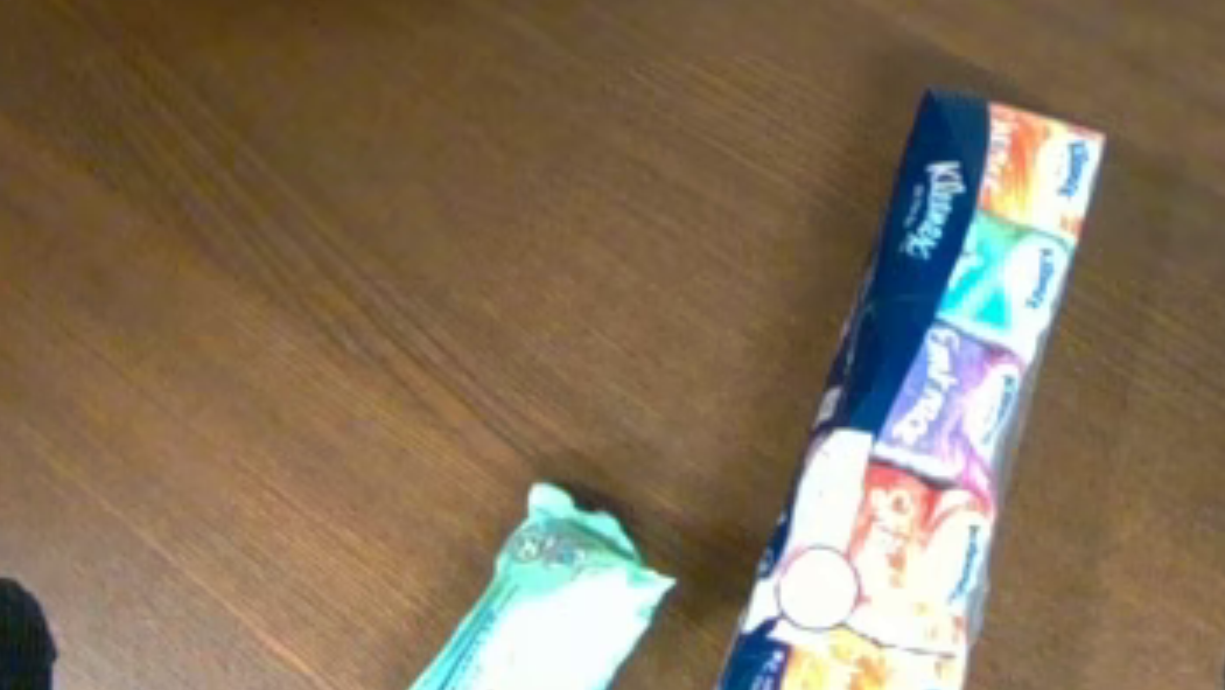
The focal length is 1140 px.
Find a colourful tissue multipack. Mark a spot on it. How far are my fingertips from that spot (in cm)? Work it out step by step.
Where the fingertips would meet: pixel (672, 644), depth ≈ 9.5 cm
Colourful tissue multipack: pixel (848, 653), depth ≈ 35.7 cm
Ahead = object depth - fingertip depth = 35.7 - 9.5 = 26.2 cm
Right of the fingertips ≈ 5.3 cm
Down from the fingertips ≈ 9.6 cm
Total distance = √(ahead² + right² + down²) = √(26.2² + 5.3² + 9.6²) = 28.4 cm
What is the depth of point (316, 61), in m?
0.540
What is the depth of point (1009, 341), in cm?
40.5
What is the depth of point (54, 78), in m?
0.539
